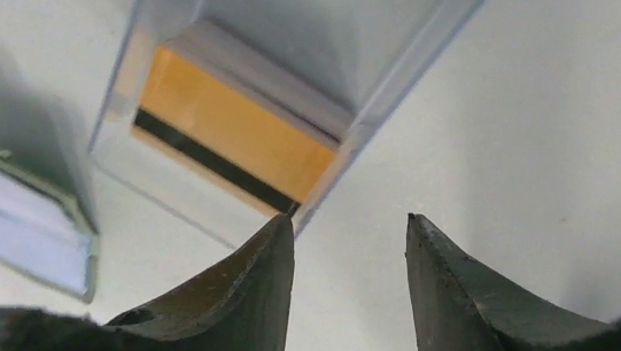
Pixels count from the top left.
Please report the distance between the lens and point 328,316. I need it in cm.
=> 33.6 cm
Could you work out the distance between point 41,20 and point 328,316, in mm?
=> 243 mm
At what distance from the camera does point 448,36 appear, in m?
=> 0.202 m
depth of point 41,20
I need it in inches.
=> 10.4 in
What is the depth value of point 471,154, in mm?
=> 231 mm
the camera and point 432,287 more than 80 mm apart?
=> Yes
